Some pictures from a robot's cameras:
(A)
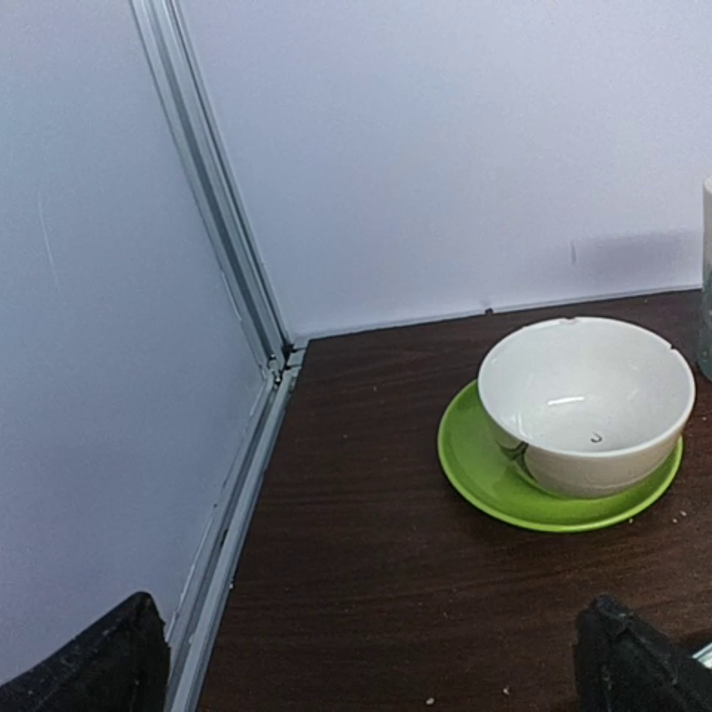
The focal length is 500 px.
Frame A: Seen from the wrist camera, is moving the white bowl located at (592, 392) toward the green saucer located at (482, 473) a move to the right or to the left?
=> left
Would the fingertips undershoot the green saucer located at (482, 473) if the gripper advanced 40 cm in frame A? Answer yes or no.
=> no
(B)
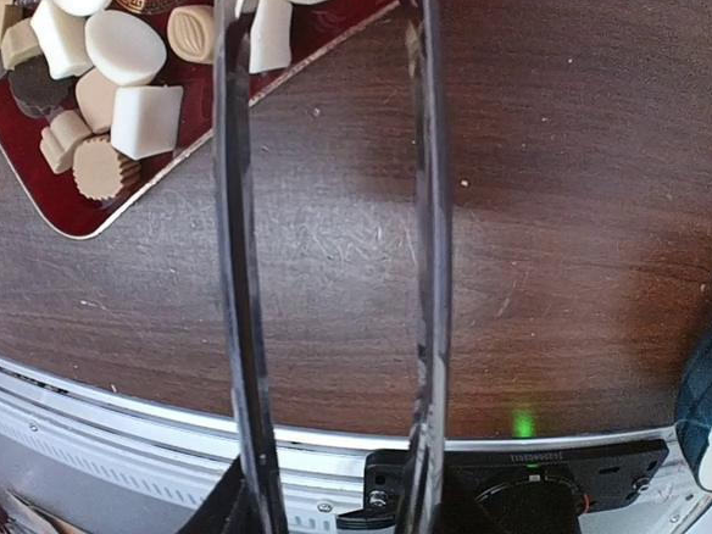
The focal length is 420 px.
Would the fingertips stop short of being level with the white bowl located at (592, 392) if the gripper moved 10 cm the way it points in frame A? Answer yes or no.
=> yes
